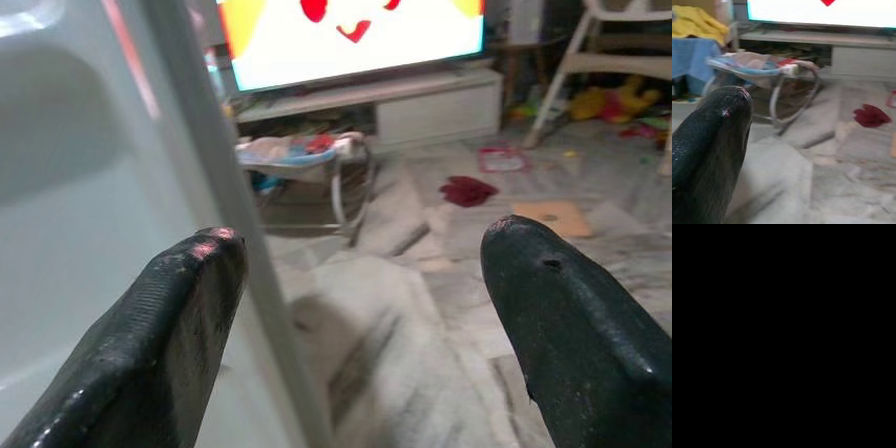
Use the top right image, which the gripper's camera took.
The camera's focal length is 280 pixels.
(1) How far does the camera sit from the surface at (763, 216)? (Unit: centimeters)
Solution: Depth: 103.5 cm.
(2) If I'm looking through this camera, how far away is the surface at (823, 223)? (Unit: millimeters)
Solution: Approximately 996 mm.
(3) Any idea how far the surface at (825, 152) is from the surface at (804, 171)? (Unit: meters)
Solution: approx 0.154 m
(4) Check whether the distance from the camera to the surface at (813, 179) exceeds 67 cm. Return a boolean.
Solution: true
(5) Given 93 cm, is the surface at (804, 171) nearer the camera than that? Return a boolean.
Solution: false
